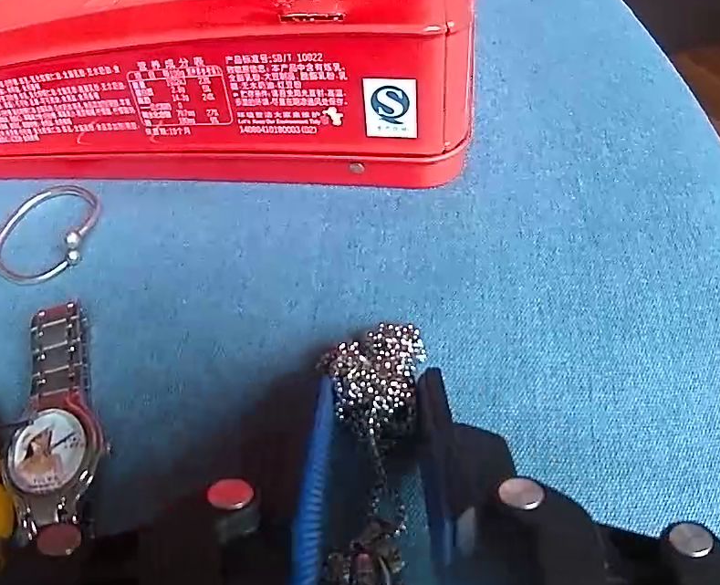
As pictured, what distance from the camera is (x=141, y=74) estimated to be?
0.16 metres

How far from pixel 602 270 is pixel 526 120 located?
0.08 meters

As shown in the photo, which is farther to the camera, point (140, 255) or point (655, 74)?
point (655, 74)

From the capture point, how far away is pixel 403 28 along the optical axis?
0.445ft

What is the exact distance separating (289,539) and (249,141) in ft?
0.43

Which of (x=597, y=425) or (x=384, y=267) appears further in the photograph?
(x=384, y=267)

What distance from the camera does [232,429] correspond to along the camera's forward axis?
0.13 meters

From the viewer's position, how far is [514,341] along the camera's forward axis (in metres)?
0.14

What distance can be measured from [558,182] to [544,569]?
0.14 metres

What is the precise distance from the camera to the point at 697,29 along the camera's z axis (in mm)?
1206

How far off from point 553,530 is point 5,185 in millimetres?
237

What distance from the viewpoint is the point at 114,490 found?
0.393ft

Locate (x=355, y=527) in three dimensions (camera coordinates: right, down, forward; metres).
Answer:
(-0.001, 0.050, 0.112)

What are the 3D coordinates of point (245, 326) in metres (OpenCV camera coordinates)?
(-0.031, 0.009, 0.148)

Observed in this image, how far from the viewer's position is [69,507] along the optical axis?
10.9cm

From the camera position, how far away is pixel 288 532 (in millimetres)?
75

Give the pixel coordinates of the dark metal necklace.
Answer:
[373,378]

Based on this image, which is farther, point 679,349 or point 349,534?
point 679,349
